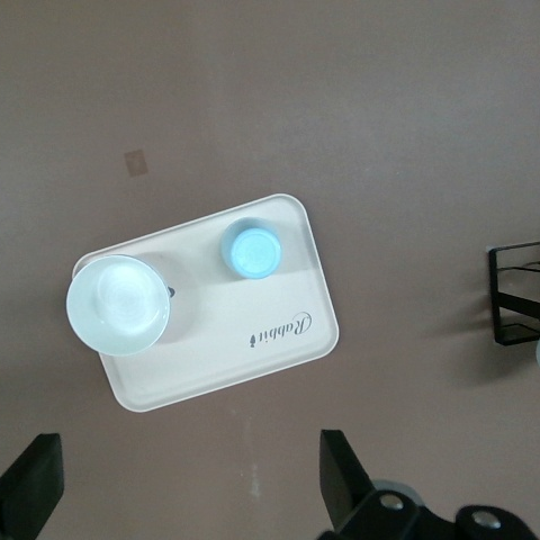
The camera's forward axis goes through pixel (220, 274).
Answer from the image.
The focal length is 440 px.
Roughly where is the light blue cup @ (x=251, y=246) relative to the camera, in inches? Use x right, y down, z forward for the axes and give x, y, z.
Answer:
(1.3, -1.2, 18.7)
